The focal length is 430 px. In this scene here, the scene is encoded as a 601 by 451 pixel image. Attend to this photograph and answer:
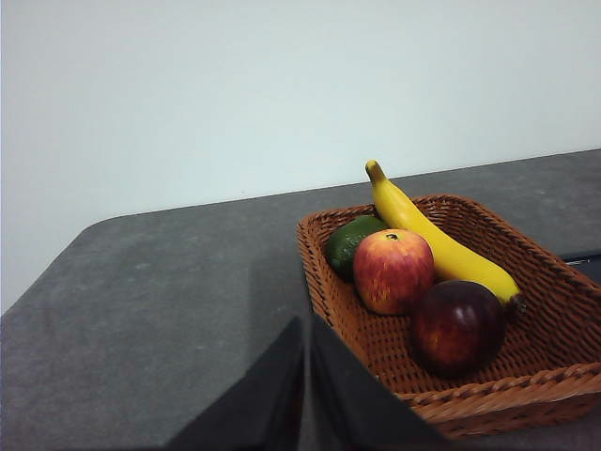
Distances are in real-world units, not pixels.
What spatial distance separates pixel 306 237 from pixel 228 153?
1.134ft

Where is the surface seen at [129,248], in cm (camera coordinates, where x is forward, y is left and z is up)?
(60.2, 25.1, -3.2)

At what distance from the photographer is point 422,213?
44.1cm

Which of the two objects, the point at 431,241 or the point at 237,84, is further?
the point at 237,84

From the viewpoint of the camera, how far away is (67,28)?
2.008 ft

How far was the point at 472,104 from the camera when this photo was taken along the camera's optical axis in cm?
73.7

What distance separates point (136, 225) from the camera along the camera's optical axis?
685mm

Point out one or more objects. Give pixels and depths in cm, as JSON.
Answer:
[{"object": "green fruit", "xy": [349, 241], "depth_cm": 41.3}, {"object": "wicker basket", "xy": [526, 381], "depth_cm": 22.4}, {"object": "yellow banana", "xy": [437, 240], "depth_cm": 40.1}, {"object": "red-orange apple", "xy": [393, 269], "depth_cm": 34.4}, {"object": "plum", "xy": [457, 327], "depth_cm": 27.9}]

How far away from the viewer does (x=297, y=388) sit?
0.332ft

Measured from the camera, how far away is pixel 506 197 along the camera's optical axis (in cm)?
63.0

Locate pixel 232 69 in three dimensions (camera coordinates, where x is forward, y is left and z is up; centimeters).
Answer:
(66.3, 11.6, 24.2)

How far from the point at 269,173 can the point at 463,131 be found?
0.349 meters

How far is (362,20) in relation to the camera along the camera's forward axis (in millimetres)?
658

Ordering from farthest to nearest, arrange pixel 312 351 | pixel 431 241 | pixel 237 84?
1. pixel 237 84
2. pixel 431 241
3. pixel 312 351

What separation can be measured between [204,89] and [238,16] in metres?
0.119

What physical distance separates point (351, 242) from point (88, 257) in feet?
1.259

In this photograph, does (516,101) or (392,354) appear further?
(516,101)

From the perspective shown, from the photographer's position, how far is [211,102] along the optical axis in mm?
678
